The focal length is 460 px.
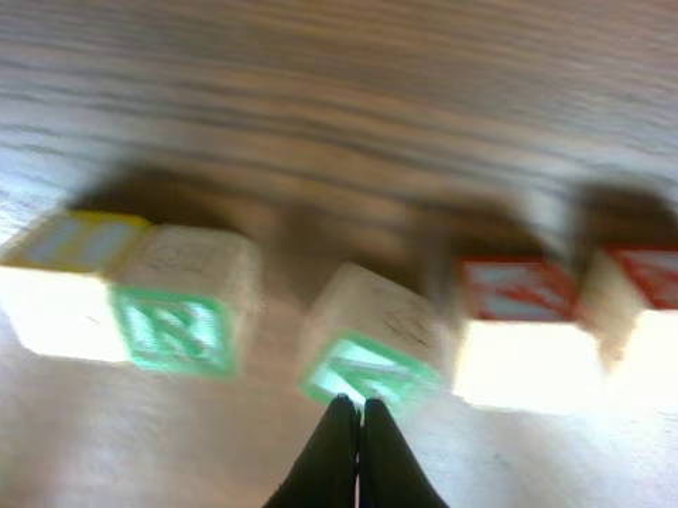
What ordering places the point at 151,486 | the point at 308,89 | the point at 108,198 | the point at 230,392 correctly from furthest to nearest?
the point at 151,486 → the point at 230,392 → the point at 108,198 → the point at 308,89

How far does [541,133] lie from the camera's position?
0.381 feet

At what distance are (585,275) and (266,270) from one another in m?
0.100

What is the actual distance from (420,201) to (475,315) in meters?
0.036

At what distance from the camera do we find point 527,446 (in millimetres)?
189

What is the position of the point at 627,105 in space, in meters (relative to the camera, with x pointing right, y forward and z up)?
(0.072, 0.110, 0.037)

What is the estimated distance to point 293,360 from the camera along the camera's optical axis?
0.559 feet

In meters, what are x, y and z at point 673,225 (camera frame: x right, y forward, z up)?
(0.096, 0.127, 0.008)

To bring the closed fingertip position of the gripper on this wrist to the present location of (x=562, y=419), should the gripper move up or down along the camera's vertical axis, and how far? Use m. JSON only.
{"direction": "down", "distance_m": 0.031}

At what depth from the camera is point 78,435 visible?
210mm

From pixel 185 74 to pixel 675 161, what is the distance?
0.129 meters

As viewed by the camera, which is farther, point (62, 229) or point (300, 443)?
point (300, 443)

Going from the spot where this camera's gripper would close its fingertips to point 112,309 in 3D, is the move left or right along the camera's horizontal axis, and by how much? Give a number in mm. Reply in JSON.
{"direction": "left", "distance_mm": 62}

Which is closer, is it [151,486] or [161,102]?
[161,102]

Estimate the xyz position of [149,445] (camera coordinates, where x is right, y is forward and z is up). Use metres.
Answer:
(-0.086, 0.210, -0.087)

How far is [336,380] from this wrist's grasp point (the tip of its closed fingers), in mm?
36

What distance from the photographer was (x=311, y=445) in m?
0.072

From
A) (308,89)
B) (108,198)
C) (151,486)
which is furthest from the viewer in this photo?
(151,486)

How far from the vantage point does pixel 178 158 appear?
5.07 inches

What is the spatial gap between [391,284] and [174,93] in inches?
3.23

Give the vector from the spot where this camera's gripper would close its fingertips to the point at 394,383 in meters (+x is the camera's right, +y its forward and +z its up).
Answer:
(0.012, 0.034, -0.002)

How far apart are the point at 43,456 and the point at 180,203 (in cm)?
16.8

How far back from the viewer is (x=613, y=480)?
0.198 meters

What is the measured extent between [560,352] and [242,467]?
0.159 metres

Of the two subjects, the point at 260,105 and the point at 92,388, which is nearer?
the point at 260,105

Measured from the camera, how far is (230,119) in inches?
4.78

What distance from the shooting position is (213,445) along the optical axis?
20.6 cm
